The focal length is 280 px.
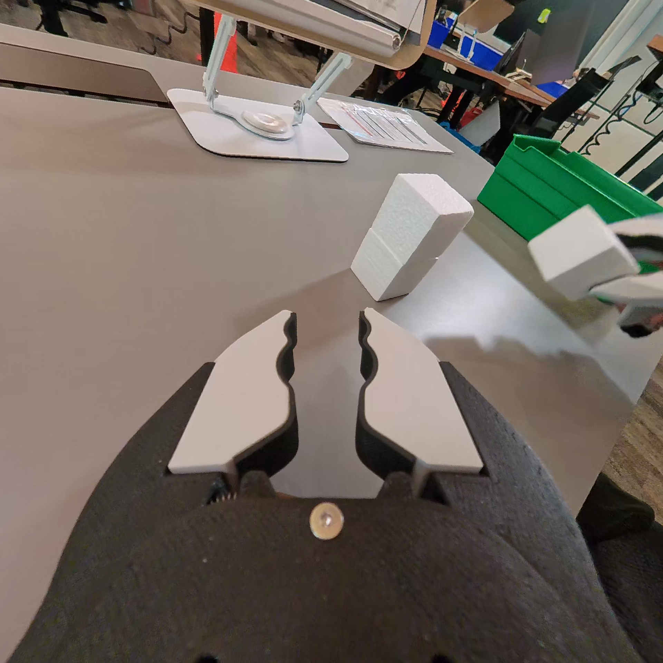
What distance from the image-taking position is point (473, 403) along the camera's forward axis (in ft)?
0.256

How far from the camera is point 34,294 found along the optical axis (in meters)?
0.172

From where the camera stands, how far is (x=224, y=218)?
0.269 meters

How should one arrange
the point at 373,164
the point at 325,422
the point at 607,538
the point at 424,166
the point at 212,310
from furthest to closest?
the point at 424,166
the point at 373,164
the point at 607,538
the point at 212,310
the point at 325,422

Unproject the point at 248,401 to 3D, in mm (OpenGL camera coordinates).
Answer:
(-23, -20, -78)

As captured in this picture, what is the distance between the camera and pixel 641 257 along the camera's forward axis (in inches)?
10.46

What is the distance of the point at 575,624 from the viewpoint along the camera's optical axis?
39 millimetres

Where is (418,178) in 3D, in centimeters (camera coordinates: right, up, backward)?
(6.7, 11.8, -21.4)

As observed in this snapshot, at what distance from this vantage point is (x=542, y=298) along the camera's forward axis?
1.221 feet

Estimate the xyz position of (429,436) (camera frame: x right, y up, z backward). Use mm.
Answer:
(24, -26, -69)

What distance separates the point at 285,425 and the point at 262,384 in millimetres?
17

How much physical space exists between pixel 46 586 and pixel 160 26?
4143 mm

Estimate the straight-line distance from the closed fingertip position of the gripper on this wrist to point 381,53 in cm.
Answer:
35.8

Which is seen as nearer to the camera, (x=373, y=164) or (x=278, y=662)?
(x=278, y=662)

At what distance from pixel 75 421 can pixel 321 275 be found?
0.199 m

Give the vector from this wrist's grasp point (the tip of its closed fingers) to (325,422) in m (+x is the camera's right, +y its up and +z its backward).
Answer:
(-0.002, -0.069, -0.039)

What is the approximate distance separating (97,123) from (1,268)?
21.6 cm

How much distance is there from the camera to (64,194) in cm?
22.4

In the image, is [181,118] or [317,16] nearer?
[317,16]

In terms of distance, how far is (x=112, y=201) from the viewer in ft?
0.776

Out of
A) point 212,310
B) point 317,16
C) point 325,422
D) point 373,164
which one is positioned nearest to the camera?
point 325,422

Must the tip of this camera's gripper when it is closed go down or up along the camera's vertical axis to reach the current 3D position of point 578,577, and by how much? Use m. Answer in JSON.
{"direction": "down", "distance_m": 0.051}

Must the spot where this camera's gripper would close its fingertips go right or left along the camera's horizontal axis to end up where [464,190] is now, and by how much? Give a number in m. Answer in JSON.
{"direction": "right", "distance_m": 0.253}

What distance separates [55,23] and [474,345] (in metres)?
2.267

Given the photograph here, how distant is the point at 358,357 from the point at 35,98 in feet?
1.369

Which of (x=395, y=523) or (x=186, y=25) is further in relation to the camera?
(x=186, y=25)

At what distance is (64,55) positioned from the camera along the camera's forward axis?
352mm
